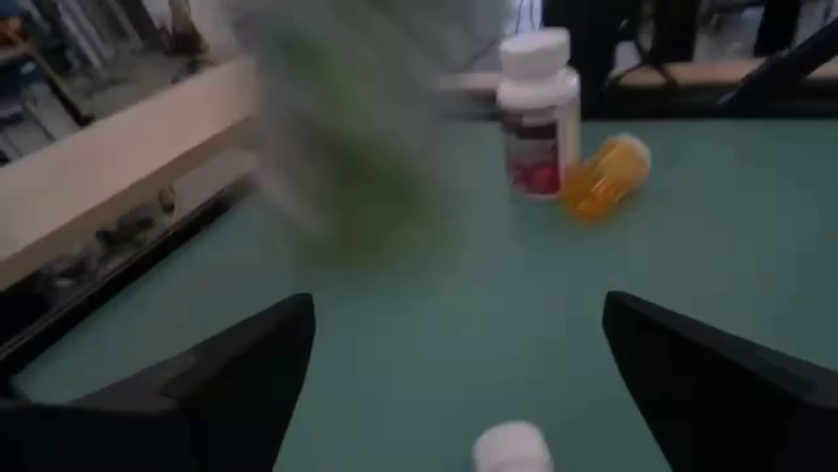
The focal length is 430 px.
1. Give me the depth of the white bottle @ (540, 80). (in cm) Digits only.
32.1
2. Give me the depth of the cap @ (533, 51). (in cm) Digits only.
30.7
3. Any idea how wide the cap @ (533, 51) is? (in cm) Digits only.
5.1
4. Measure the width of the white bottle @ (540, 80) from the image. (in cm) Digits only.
6.0
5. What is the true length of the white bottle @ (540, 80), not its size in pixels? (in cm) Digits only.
13.3
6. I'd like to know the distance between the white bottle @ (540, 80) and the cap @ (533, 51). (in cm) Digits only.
2.3
